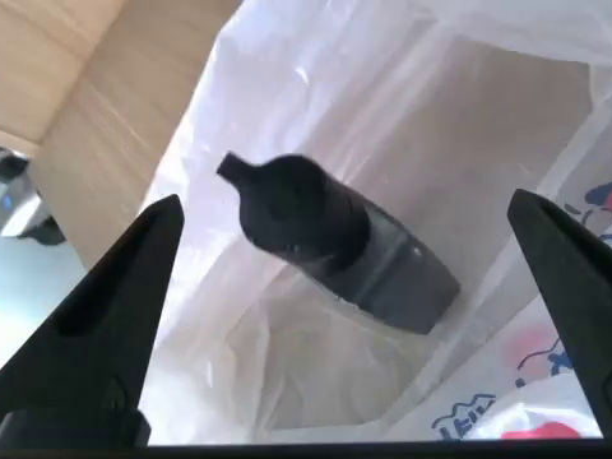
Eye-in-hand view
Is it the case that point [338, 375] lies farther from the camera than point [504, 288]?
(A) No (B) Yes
B
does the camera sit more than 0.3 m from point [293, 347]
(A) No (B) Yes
A
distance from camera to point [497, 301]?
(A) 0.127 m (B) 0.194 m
B
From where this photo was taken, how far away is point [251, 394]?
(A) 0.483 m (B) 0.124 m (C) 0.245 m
C
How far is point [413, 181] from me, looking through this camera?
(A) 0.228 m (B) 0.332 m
A
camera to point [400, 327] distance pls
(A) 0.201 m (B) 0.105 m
A
